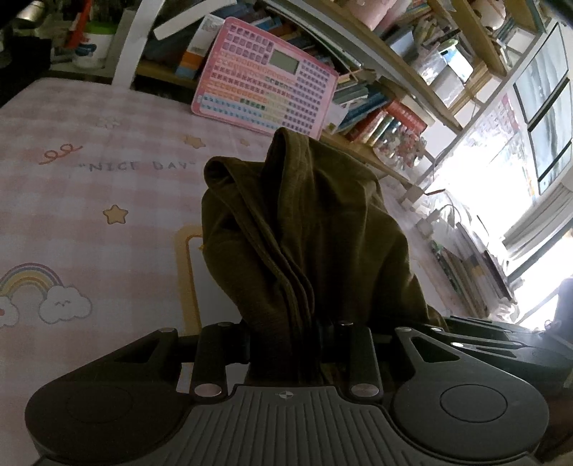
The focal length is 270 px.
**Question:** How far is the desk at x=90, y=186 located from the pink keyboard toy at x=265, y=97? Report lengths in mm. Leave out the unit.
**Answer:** 396

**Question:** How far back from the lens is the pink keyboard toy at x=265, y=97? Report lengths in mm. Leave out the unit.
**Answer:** 484

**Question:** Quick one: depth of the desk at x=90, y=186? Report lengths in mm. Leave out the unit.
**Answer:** 214

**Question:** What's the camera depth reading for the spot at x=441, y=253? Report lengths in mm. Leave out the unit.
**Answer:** 650

